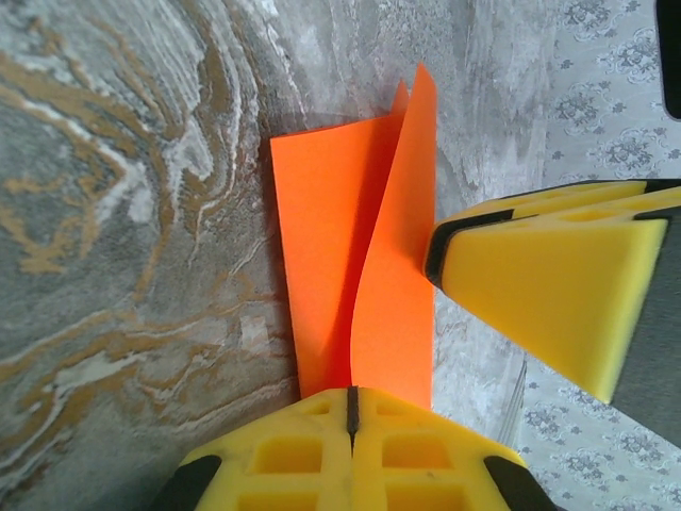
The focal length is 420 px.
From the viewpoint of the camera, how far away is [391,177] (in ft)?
0.35

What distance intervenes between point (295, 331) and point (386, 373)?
39mm

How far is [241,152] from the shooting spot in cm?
7.1

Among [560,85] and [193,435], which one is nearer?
[193,435]

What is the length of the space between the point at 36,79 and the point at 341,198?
0.191 ft

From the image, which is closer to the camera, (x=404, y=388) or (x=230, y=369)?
(x=230, y=369)

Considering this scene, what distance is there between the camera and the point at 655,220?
7.2cm

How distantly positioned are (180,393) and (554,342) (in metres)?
0.07

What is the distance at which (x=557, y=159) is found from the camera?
564 mm

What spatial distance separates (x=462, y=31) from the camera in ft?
0.56

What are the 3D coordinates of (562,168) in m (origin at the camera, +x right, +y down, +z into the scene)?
(0.294, -0.119, 0.563)

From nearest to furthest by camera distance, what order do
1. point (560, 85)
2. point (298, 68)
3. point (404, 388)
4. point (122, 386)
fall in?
point (122, 386)
point (298, 68)
point (404, 388)
point (560, 85)

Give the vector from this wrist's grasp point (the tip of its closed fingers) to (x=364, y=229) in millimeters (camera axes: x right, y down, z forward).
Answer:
(3, -41, 7)

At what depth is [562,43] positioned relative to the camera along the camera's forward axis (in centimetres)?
53.4

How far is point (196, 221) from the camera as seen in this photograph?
0.06 meters

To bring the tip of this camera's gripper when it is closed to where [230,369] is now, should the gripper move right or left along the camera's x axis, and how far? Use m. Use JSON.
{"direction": "left", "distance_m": 0.022}

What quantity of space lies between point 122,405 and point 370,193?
0.223 ft

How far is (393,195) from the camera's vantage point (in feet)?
0.35

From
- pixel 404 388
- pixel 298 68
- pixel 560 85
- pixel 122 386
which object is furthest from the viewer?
pixel 560 85

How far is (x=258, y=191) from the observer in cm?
7.5

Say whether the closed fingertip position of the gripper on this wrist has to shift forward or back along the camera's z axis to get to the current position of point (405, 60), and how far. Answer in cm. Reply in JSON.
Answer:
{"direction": "forward", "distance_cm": 3.3}

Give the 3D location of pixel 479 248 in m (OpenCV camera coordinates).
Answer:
(0.029, -0.002, 0.090)

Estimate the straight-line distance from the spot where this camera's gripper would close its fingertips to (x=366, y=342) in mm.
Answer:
18

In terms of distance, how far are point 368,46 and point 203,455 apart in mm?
97

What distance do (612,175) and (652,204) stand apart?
1.779 ft

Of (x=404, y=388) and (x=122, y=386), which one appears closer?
(x=122, y=386)

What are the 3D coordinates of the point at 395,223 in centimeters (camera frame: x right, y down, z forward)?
(1.3, -0.9, 11.0)
